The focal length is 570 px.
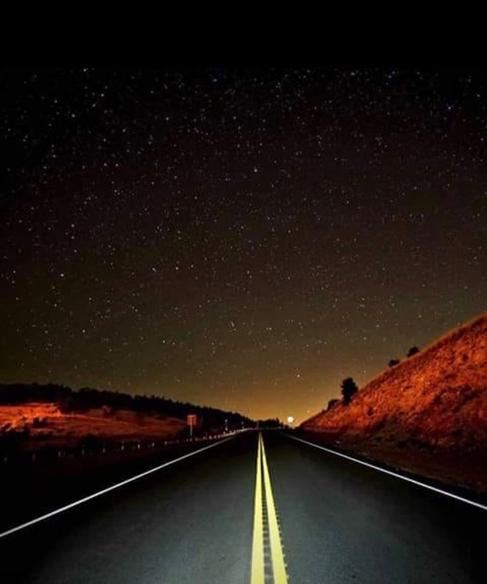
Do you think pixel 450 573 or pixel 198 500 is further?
pixel 198 500

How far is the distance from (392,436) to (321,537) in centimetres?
3433

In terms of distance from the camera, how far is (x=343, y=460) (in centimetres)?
2316

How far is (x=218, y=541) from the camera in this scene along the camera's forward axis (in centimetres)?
797

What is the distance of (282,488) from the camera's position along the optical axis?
47.1 ft

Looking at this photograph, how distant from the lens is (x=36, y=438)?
51062 millimetres

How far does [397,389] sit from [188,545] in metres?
50.7

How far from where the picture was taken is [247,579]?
5.92 m

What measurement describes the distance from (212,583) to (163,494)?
7.97 metres

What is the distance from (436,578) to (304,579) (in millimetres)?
1334

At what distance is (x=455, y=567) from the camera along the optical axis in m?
6.20

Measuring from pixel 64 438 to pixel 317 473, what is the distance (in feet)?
131

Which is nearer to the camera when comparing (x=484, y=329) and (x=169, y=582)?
(x=169, y=582)

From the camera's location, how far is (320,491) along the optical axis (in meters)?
13.4

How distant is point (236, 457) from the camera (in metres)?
27.8

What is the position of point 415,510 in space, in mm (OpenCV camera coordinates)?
(3027, 3847, 10094)

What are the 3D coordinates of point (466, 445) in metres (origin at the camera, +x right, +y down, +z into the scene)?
(9.91, 6.83, 25.58)

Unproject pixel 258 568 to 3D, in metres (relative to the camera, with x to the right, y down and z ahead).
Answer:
(0.17, 3.07, 6.38)

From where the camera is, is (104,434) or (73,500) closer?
(73,500)

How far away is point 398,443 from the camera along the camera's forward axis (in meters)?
33.3

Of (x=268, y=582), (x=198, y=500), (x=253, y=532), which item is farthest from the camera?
(x=198, y=500)

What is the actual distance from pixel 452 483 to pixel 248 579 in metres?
9.92

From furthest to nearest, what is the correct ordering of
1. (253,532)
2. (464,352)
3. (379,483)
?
(464,352), (379,483), (253,532)
